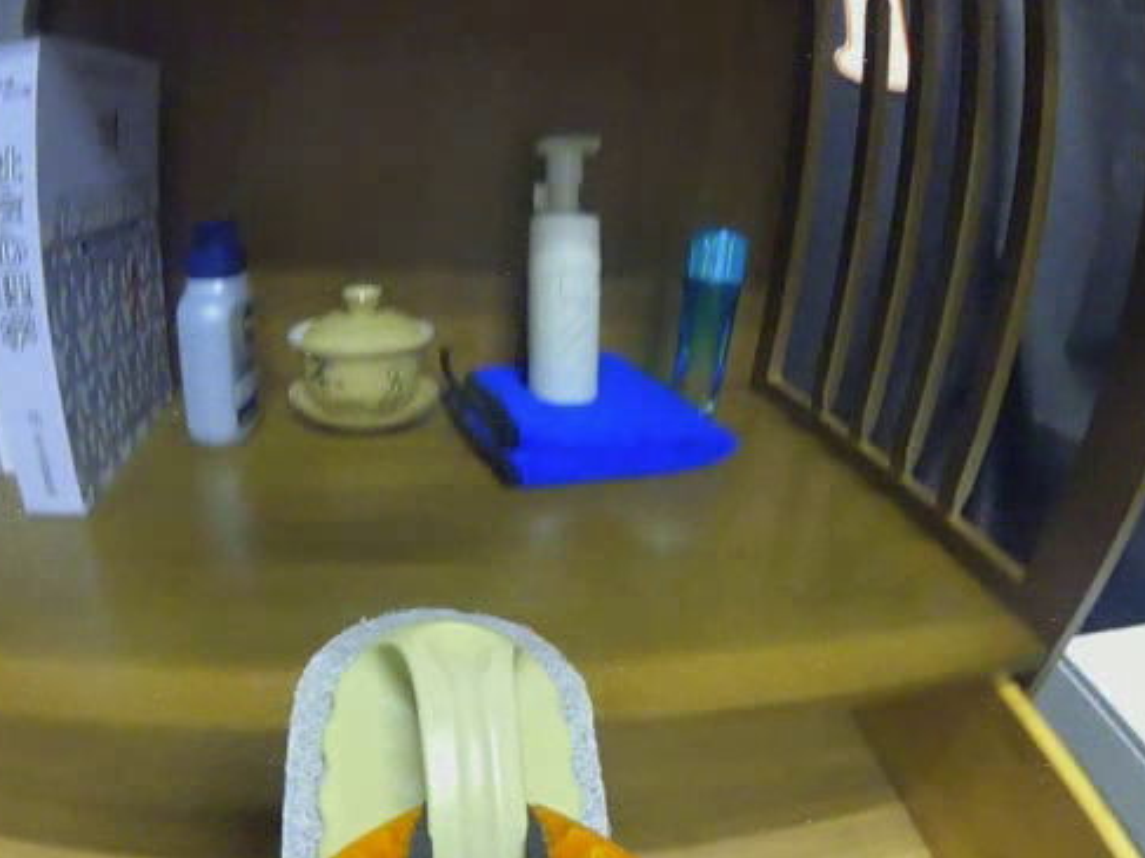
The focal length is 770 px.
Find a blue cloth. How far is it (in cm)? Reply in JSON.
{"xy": [635, 433], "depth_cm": 40.0}
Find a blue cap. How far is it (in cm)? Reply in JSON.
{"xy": [219, 245], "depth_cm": 35.1}
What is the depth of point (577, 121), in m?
0.445
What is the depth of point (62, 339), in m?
0.295
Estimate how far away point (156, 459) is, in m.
0.384
